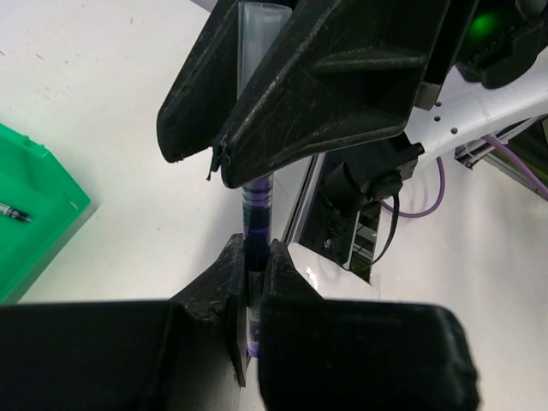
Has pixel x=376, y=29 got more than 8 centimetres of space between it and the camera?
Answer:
Yep
